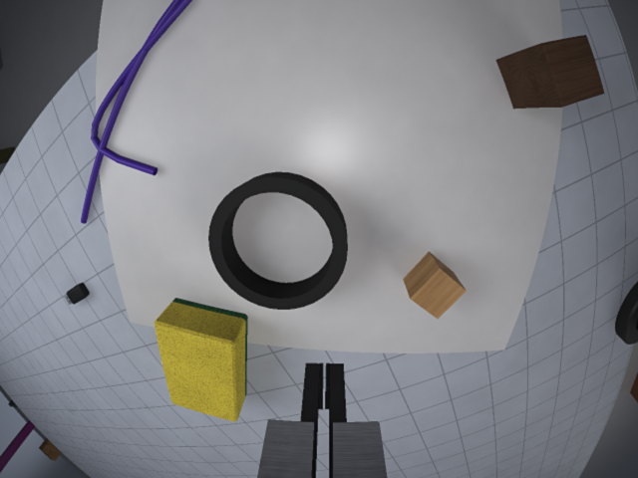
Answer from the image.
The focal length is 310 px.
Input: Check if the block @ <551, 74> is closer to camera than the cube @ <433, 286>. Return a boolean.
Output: true
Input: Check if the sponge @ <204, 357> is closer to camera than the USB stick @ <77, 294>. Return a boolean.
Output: true
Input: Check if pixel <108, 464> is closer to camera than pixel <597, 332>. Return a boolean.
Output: false
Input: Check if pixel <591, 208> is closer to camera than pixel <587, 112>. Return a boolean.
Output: false
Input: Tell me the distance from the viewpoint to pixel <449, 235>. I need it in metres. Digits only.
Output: 0.213
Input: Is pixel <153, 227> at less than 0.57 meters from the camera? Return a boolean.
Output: true
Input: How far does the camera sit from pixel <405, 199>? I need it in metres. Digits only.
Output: 0.206
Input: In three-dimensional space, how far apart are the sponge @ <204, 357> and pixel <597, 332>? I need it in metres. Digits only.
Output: 0.411
